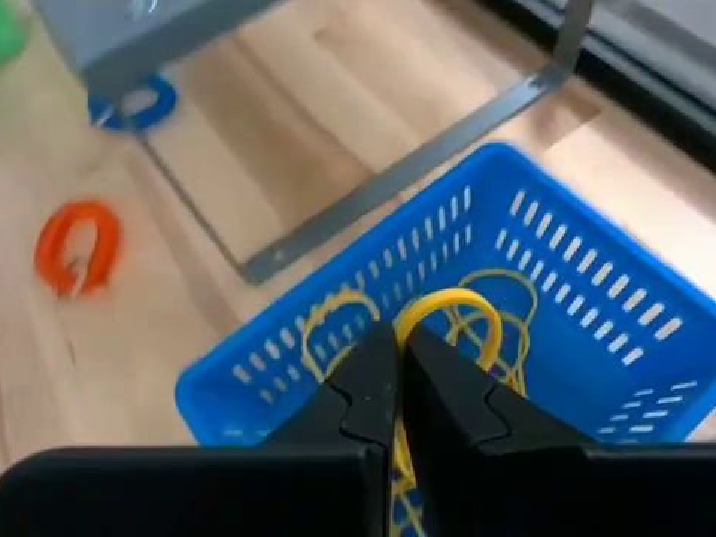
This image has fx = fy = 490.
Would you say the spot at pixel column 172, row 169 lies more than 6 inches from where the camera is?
yes
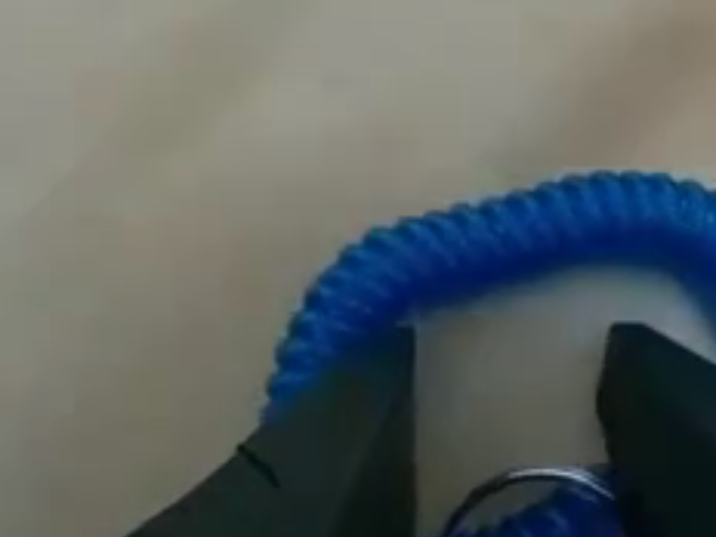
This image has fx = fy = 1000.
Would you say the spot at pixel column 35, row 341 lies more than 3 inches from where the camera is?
yes
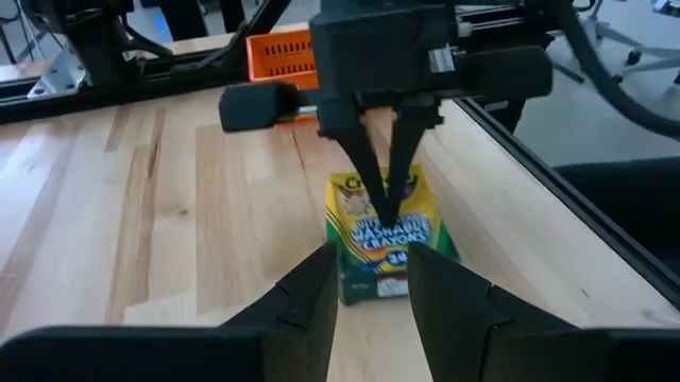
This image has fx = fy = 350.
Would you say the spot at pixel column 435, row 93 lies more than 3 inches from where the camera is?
yes
